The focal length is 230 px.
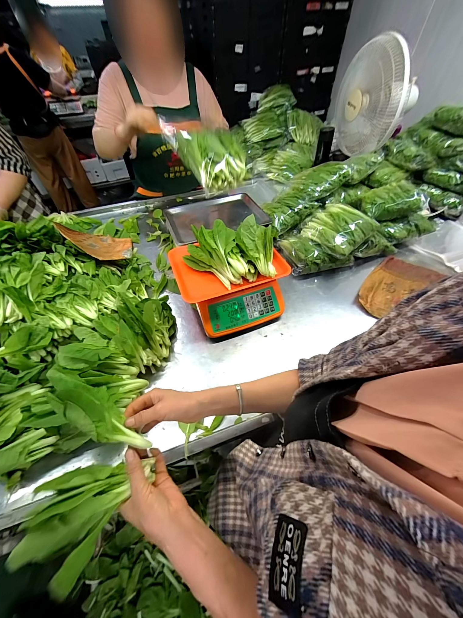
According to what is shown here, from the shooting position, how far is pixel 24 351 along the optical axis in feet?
1.580

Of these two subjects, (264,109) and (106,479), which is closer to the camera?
(106,479)

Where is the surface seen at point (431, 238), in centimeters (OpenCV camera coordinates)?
(81.7, -29.0, 93.5)

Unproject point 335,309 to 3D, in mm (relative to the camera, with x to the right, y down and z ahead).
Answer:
(306, 1, 677)

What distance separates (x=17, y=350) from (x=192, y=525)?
0.478 metres

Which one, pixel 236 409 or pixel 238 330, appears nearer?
pixel 236 409

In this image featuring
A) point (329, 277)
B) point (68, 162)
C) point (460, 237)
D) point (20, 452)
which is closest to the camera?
point (20, 452)

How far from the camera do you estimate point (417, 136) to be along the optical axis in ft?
3.031

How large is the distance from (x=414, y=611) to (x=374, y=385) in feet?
0.421

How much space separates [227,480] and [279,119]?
1.552 meters

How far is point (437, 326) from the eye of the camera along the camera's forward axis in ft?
0.599

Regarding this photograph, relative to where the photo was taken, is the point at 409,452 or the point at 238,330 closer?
the point at 409,452

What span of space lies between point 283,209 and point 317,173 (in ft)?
0.568

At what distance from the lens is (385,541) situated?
14.1cm

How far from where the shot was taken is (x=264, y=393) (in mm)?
392

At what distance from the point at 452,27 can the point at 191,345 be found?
152.6 centimetres

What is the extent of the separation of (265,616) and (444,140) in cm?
132.9

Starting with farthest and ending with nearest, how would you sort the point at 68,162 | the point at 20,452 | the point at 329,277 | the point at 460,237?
the point at 68,162 → the point at 460,237 → the point at 329,277 → the point at 20,452

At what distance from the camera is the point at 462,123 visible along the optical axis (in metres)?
0.798

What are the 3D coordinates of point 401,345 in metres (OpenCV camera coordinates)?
(0.144, 0.031, 0.194)

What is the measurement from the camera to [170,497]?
1.051 ft

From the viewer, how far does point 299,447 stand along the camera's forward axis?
262 mm

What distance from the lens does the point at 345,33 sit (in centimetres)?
120.0
